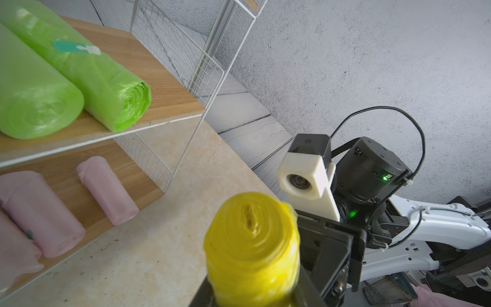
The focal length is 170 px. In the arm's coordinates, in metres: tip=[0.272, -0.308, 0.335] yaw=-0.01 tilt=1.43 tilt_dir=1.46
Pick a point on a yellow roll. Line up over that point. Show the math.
Yellow roll: pixel (258, 237)
Going straight down, the gripper lands at: (252, 260)
Error right in the image ≈ -0.016 m (measured in the arm's xy plane; from this camera angle, the point appears right of the landing spot)
Error up in the image ≈ -0.005 m (measured in the arm's xy plane; from this camera angle, the point appears above the landing spot)
Image right, in the arm's axes = (cos(yaw), sin(yaw)) = (cos(-0.01), sin(-0.01)) = (1.000, -0.010)
Image up, in the arm's axes = (-sin(yaw), cos(yaw)) = (0.010, 1.000)
Move = error right * image right + error up * image up = -0.016 * (1.000, -0.010) + (-0.005) * (0.010, 1.000) = (-0.016, -0.005) m
Goal = tip + move = (0.272, -0.308) + (-0.016, -0.005) = (0.256, -0.313) m
Length of the move = sqrt((-0.016)^2 + (-0.005)^2) = 0.017 m
Lined up before moving (within 0.02 m)? 0.017 < 0.02, so yes
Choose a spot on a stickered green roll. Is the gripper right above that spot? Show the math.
Stickered green roll: pixel (116, 93)
Going straight down, the gripper lands at: (252, 260)
Error right in the image ≈ -0.125 m
Error up in the image ≈ 0.105 m
Image right, in the arm's axes = (cos(yaw), sin(yaw)) = (cos(-0.01), sin(-0.01)) = (1.000, -0.010)
Image up, in the arm's axes = (-sin(yaw), cos(yaw)) = (0.010, 1.000)
Move = error right * image right + error up * image up = -0.125 * (1.000, -0.010) + 0.105 * (0.010, 1.000) = (-0.124, 0.106) m
Goal = tip + move = (0.272, -0.308) + (-0.124, 0.106) = (0.148, -0.202) m
Length of the move = sqrt((-0.124)^2 + 0.106^2) = 0.163 m
Lined up (within 0.02 m)? 0.163 >= 0.02, so no
